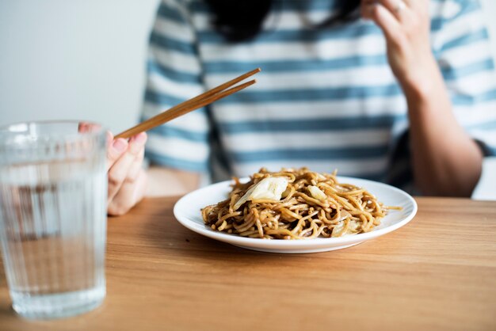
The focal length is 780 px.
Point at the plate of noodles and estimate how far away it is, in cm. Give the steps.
Position in the image: (295, 211)
Endpoints: (173, 211), (416, 211)
Size in pixels = 416 - 173 = 243 px
Physical size: about 23.1 cm
Depth = focal length * physical size / size in pixels = 780 * 23.1 / 243 = 74.1 cm
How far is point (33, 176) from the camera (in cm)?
58.0
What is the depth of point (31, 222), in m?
0.587
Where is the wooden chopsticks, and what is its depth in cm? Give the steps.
Position in the image: (191, 104)
Endpoints: (116, 136), (259, 71)
Size in pixels = sqrt((259 - 116)^2 + (136 - 71)^2) = 157 px
Physical size: about 15.0 cm
Depth = focal length * physical size / size in pixels = 780 * 15.0 / 157 = 74.5 cm
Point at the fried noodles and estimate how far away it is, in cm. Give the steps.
Position in the image: (298, 207)
Endpoints: (201, 211), (398, 207)
Size in pixels = sqrt((398 - 201)^2 + (211 - 207)^2) = 197 px
Physical size: about 18.6 cm
Depth = focal length * physical size / size in pixels = 780 * 18.6 / 197 = 73.6 cm
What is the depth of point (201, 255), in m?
0.706
